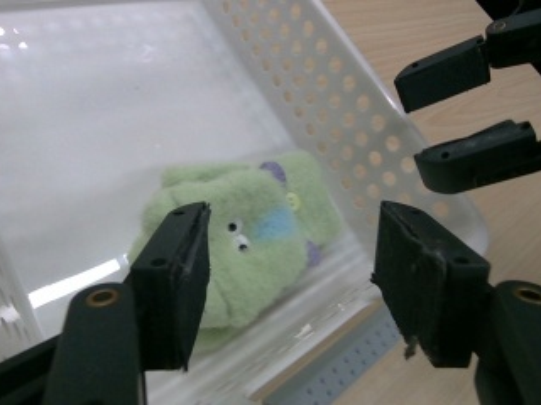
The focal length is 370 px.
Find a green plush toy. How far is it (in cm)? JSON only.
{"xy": [274, 225], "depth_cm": 18.2}
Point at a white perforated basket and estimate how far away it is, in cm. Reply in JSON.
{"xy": [75, 95], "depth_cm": 22.5}
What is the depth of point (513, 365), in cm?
5.5
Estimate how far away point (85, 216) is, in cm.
19.7
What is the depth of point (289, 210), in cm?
19.1
